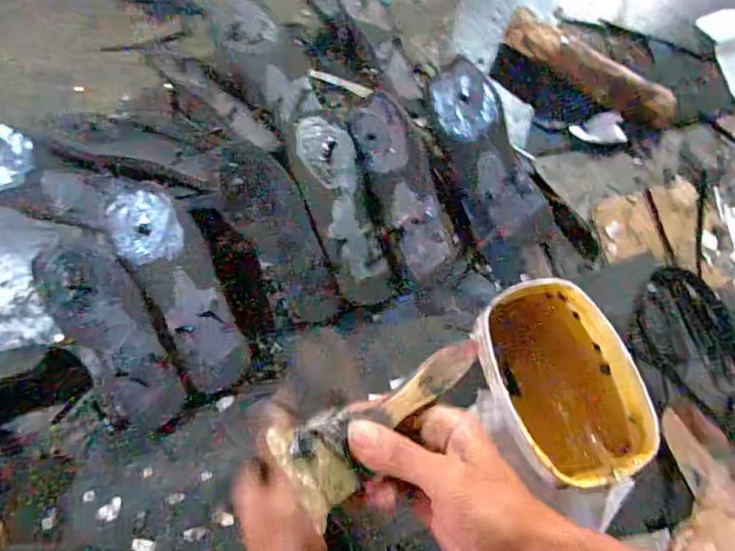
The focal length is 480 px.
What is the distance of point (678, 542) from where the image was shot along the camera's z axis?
0.46 m

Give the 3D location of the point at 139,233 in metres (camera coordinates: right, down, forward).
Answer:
(-0.265, -0.049, 0.571)

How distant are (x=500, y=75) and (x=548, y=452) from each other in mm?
523

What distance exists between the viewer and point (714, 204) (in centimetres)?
62.6

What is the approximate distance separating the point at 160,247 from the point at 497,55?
543mm

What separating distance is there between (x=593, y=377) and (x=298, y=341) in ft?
1.08

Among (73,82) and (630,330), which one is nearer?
(630,330)

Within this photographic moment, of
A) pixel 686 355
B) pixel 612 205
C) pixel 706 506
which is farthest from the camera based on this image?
pixel 612 205

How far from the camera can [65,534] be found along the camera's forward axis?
51.5 centimetres

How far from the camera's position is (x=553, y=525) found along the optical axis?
0.27 m

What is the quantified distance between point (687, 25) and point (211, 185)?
0.75 m

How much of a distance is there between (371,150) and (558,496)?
1.489 ft

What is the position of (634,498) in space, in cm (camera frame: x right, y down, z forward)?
(27.2, 22.6, 48.9)

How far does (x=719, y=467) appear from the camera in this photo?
0.49 metres

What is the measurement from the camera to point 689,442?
0.50 metres

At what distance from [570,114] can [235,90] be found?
1.513ft

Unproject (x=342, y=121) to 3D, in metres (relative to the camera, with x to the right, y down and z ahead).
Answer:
(-0.034, -0.207, 0.639)

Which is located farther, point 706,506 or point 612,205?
point 612,205

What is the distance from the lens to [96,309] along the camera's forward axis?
556 millimetres

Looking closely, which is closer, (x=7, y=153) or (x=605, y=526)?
(x=605, y=526)

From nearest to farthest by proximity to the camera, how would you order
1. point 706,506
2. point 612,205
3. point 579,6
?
point 706,506, point 612,205, point 579,6

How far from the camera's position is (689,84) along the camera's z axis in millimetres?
689

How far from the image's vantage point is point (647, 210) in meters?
0.61
